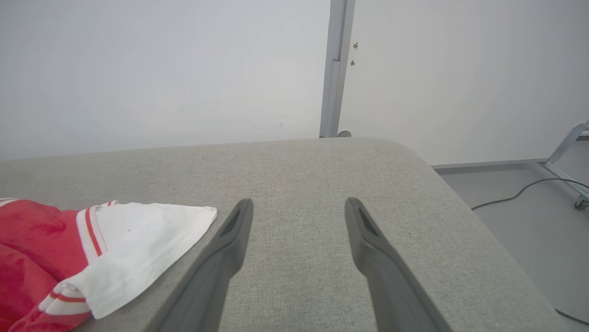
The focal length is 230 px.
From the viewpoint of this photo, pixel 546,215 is 692 millimeters away.
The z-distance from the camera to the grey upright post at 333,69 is 541 millimeters.
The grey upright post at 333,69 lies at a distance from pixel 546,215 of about 840 millimeters.
